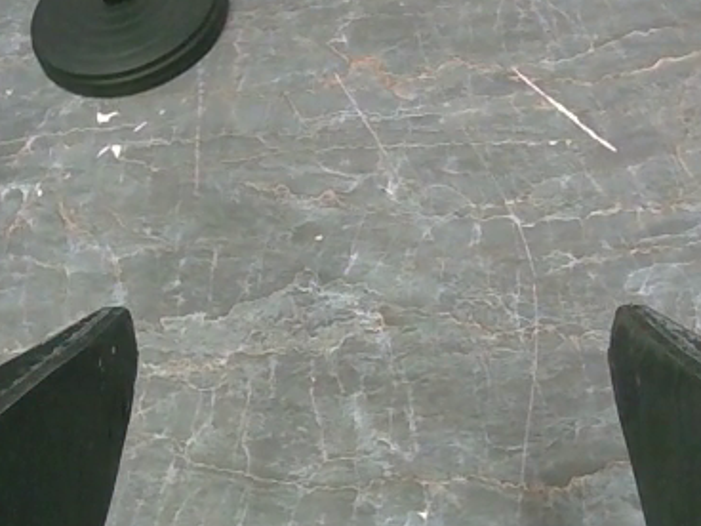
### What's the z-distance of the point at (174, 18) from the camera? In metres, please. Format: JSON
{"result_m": 0.435}

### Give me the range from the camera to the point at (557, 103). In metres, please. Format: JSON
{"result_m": 0.384}

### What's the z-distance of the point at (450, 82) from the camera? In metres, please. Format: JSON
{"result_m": 0.401}

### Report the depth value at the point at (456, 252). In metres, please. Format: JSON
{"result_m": 0.353}

